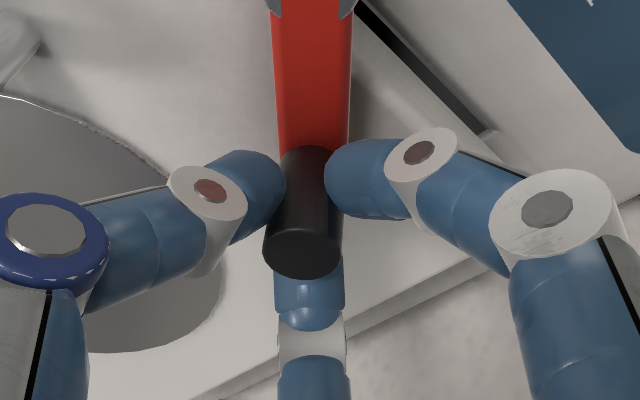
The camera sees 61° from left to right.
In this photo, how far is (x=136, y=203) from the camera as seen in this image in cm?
9.2

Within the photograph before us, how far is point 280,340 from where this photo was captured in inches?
5.19

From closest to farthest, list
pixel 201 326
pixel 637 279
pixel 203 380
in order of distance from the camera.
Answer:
pixel 637 279 < pixel 201 326 < pixel 203 380

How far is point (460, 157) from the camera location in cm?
10.1

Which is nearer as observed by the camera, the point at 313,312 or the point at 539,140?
the point at 313,312

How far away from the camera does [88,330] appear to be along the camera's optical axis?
234 mm

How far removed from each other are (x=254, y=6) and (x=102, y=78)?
48mm

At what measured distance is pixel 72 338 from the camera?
0.07 metres

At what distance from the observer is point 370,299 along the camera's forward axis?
8.17 inches

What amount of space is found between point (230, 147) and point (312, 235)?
5.6 cm

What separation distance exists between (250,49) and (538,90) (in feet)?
0.31

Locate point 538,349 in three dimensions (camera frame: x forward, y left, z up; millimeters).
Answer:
(67, -27, -18)

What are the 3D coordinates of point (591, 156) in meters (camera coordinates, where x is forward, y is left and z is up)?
(0.191, -0.095, 0.015)

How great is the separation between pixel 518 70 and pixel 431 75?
0.07 metres

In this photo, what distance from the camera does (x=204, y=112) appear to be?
154 mm

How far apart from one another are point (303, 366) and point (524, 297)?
6.8cm

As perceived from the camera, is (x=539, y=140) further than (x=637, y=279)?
Yes

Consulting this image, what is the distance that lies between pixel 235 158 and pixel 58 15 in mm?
62

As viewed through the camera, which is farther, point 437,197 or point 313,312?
point 313,312

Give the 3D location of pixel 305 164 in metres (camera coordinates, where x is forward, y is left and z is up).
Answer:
(0.132, 0.004, 0.009)

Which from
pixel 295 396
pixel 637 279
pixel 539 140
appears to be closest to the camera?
pixel 637 279

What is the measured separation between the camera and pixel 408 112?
0.15 meters

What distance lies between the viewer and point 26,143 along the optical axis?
0.16 m
